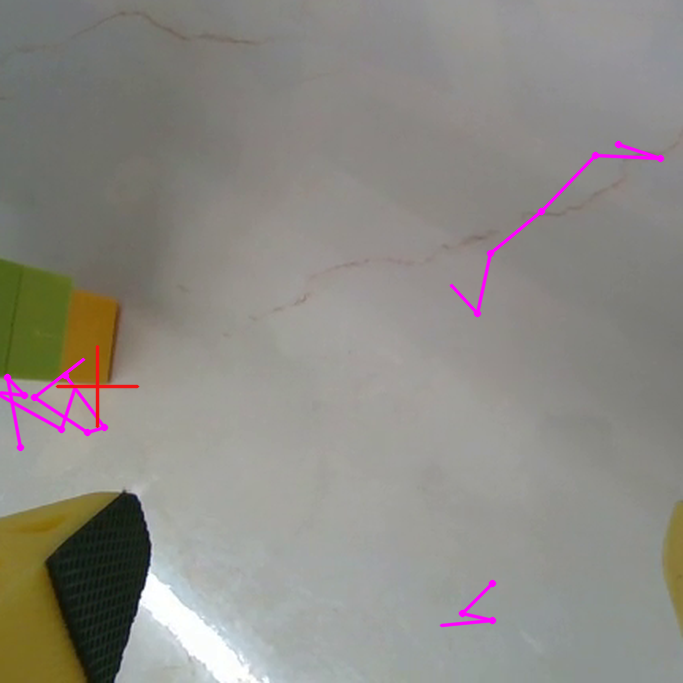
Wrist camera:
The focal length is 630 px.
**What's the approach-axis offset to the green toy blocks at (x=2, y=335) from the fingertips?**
3.2 in

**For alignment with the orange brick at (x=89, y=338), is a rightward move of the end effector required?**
No

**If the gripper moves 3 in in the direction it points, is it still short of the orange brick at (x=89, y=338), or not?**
Yes

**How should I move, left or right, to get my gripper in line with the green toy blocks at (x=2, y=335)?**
Left

